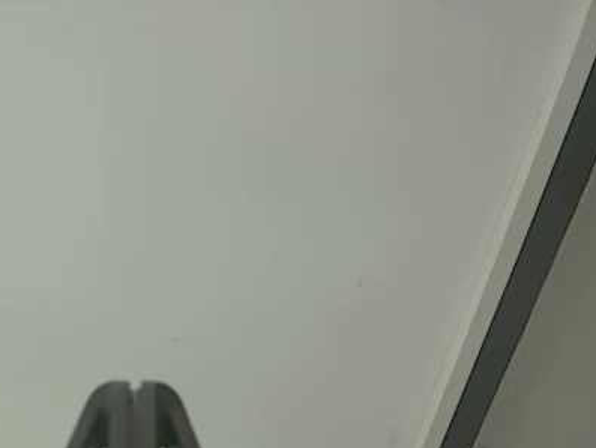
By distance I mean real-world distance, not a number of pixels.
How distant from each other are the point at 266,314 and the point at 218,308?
0.052m

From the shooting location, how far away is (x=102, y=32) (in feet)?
2.047

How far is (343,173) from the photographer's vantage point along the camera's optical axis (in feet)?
2.395

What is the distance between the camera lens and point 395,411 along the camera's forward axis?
862 mm

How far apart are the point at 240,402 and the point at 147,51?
384mm

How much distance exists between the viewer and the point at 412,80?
0.711 meters

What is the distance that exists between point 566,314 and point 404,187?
0.214m

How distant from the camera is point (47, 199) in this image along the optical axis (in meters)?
0.664

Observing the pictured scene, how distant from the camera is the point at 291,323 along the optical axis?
78.2cm

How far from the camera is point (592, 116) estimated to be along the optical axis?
0.760 m

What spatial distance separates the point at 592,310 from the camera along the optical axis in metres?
0.766

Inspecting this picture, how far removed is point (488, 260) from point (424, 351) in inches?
4.57

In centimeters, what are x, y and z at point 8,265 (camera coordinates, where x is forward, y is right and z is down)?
(67.7, -27.7, 3.5)

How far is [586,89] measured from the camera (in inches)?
29.32

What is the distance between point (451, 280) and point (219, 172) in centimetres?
27.5

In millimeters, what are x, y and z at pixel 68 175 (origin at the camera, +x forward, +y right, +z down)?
(660, -207, -47)

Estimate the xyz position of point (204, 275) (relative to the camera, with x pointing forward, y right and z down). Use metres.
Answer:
(0.734, -0.092, 0.050)
